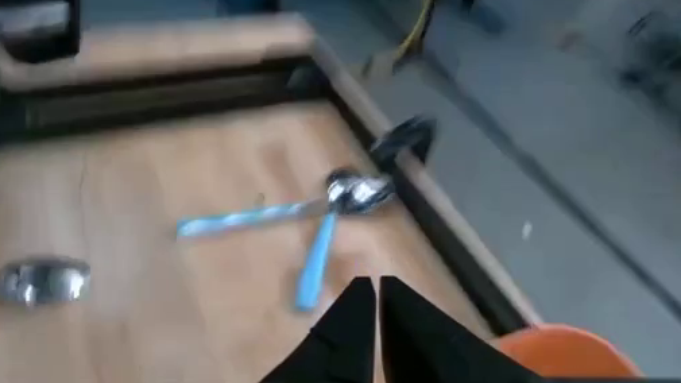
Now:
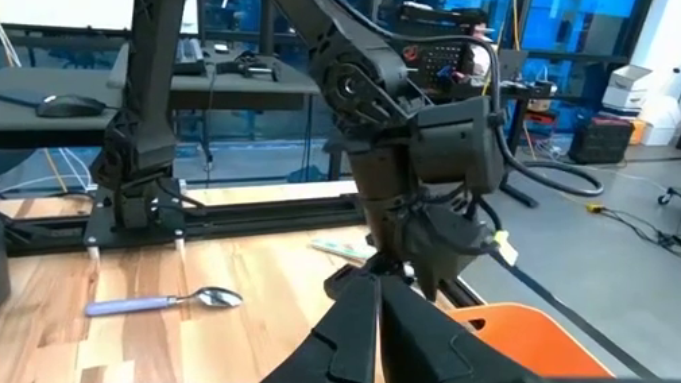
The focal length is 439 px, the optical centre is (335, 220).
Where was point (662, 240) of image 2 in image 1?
[631, 75]
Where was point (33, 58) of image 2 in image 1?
out of view
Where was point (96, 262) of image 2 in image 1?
out of view
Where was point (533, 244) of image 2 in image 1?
[499, 79]
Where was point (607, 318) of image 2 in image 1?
[564, 164]
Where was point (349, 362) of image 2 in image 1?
on the gripper
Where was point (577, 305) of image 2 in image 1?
[537, 150]
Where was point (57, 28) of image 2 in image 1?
out of view
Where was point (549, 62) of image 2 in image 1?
out of view
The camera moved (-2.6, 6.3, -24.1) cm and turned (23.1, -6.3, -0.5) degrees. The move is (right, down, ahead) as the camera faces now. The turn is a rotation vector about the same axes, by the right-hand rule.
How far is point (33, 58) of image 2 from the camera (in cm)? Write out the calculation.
Same point in image 1: out of view, so can't triangulate
Depth by eye ≈ 284.3 cm
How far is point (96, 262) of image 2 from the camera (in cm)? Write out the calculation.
Same point in image 1: out of view, so can't triangulate
Depth by eye ≈ 55.7 cm
